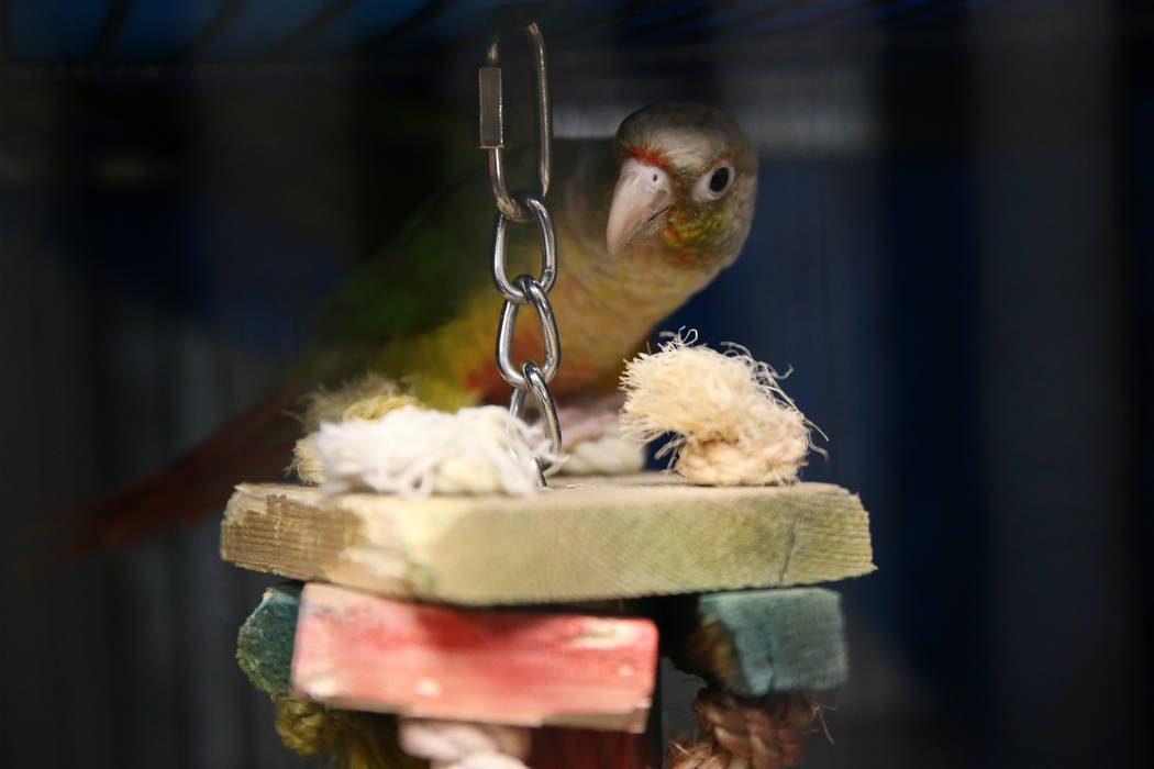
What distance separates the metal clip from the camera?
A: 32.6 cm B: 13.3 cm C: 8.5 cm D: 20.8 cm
A
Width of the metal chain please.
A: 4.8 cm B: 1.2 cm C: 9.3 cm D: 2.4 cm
B
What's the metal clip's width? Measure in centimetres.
1.5 cm.
